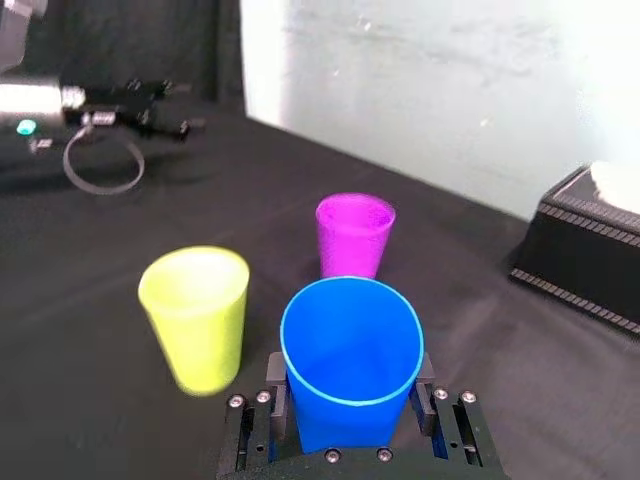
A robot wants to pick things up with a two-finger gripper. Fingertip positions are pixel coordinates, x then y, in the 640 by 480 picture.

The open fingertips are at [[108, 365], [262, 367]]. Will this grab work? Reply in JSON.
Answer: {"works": false, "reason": "slips"}

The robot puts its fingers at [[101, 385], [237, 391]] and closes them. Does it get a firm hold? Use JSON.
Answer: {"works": false, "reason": "misses"}

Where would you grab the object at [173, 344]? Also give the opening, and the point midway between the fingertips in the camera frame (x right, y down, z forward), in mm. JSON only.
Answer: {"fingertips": [[129, 326], [265, 301]], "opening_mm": 85, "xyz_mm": [-79, 43, 252]}

